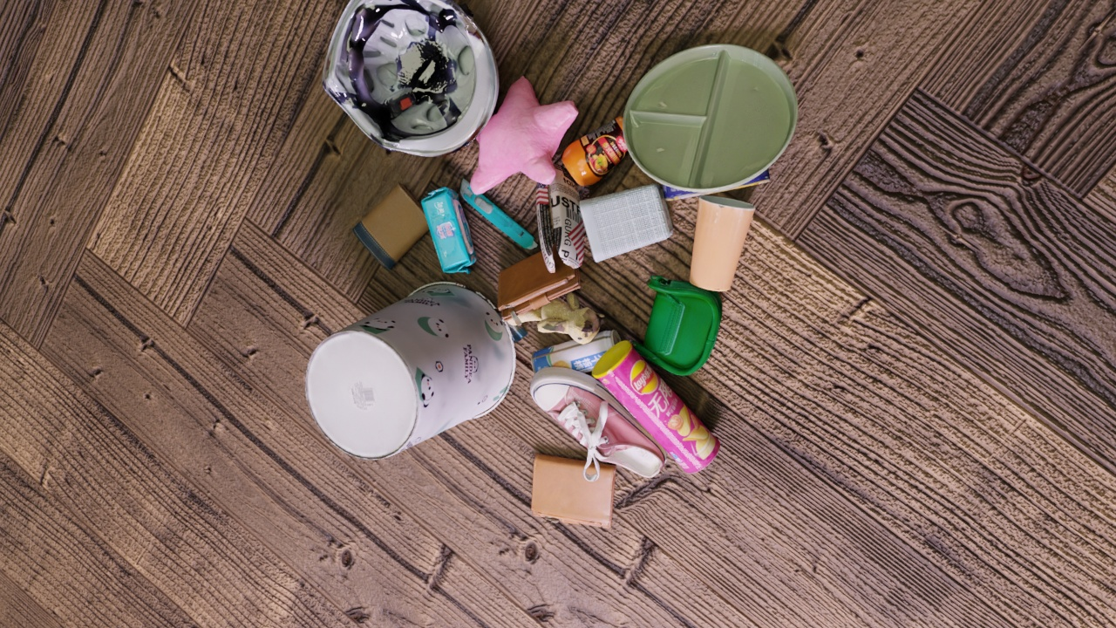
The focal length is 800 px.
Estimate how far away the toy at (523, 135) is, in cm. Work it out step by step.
Endpoints: (522, 77), (481, 194)
Actual span ≈ 18.0 cm
Apparent span = √((522 - 481)² + (194 - 77)²) = 124 px
Distance = focal length × actual span / apparent span = 800 × 18.0 / 124 = 116.1 cm
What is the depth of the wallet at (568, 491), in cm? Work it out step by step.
Endpoints: (531, 485), (613, 497)
Actual span ≈ 13.1 cm
Apparent span = √((613 - 531)² + (497 - 485)²) = 83 px
Distance = focal length × actual span / apparent span = 800 × 13.1 / 83 = 126.3 cm
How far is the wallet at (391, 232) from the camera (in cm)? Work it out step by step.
Endpoints: (368, 250), (416, 203)
Actual span ≈ 10.7 cm
Apparent span = √((416 - 368)² + (250 - 203)²) = 67 px
Distance = focal length × actual span / apparent span = 800 × 10.7 / 67 = 127.8 cm
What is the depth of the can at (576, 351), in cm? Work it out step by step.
Endpoints: (532, 365), (621, 339)
Actual span ≈ 14.2 cm
Apparent span = √((621 - 532)² + (365 - 339)²) = 93 px
Distance = focal length × actual span / apparent span = 800 × 14.2 / 93 = 122.2 cm
